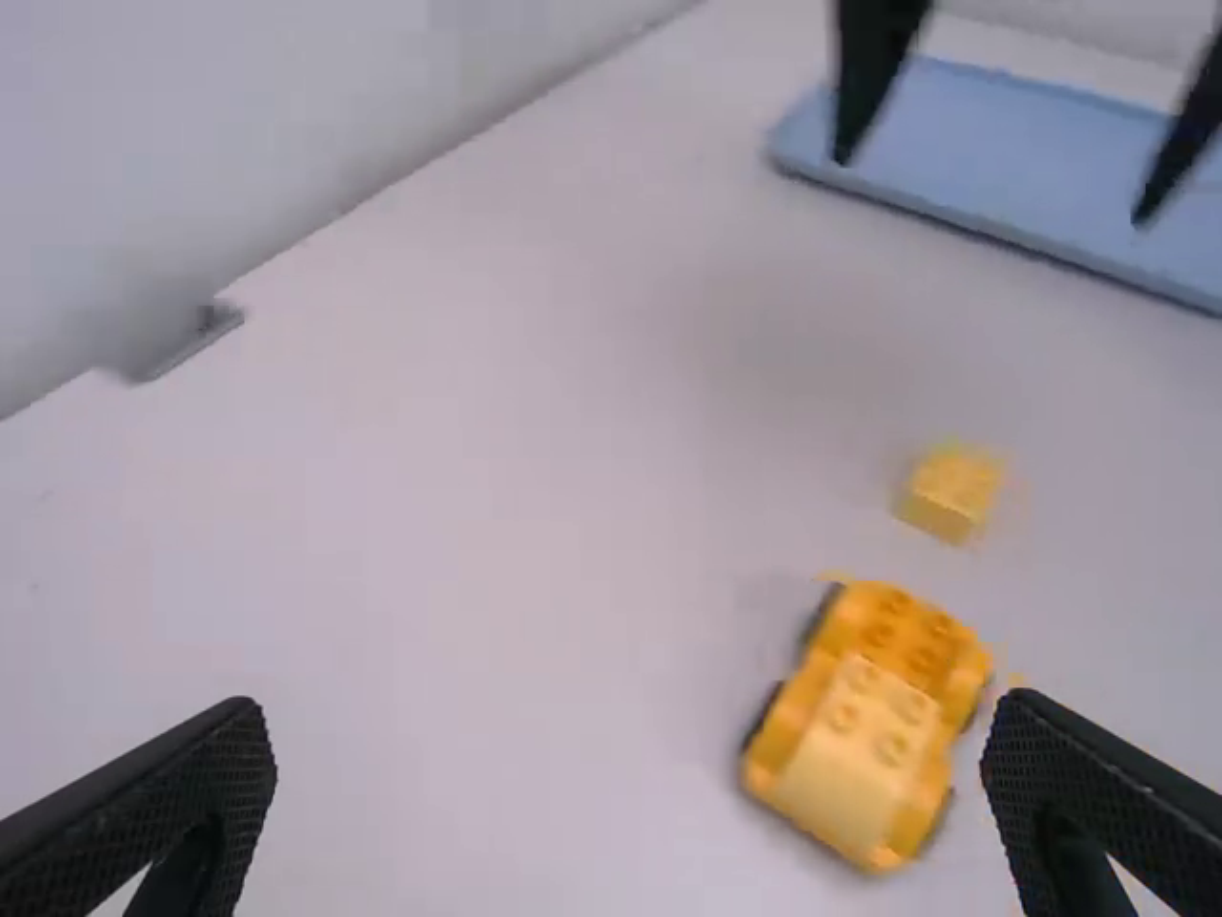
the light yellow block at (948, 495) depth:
31.4 cm
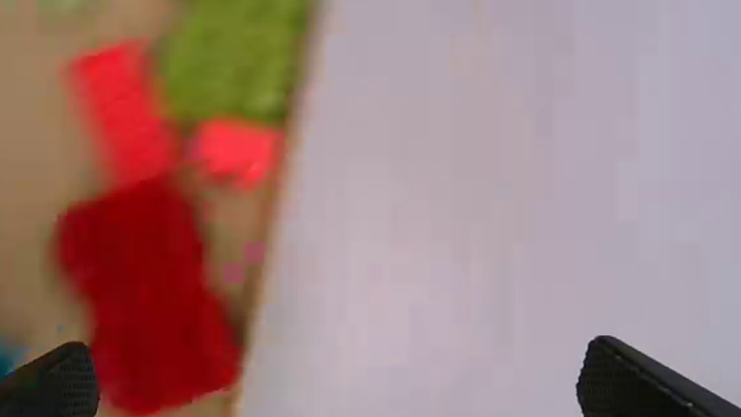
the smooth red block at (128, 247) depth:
22.0 cm
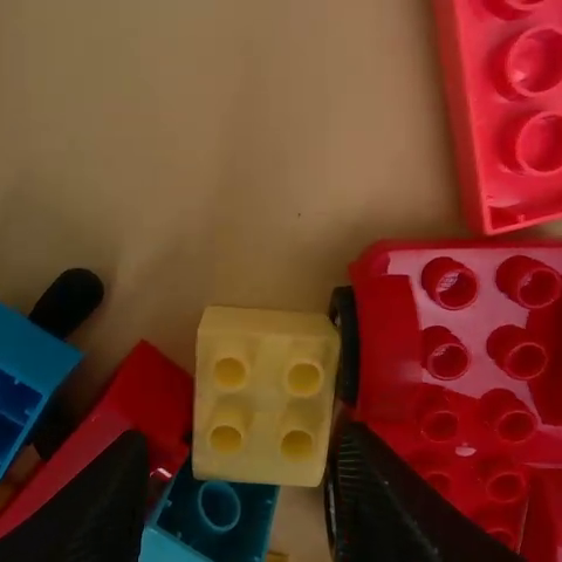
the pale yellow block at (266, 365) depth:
10.4 cm
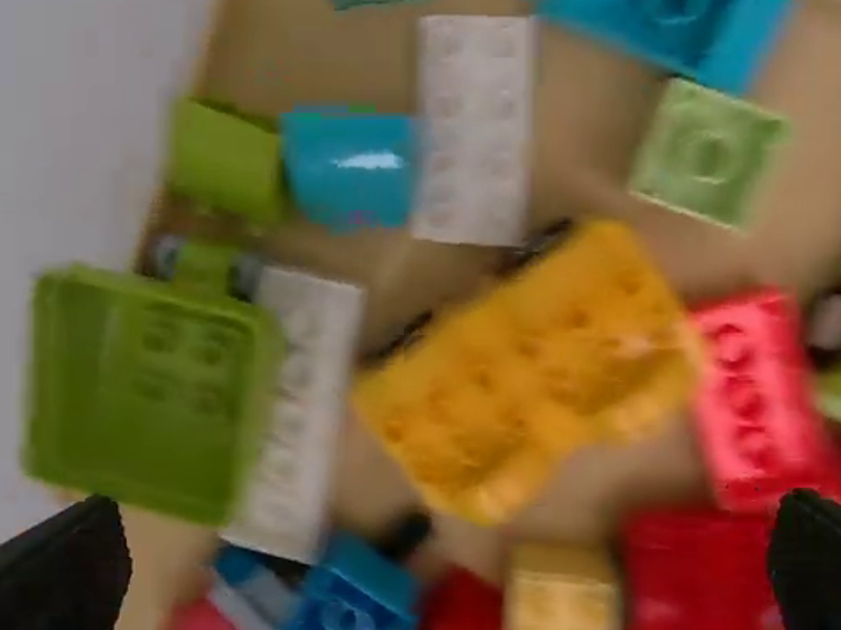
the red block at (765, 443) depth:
20.6 cm
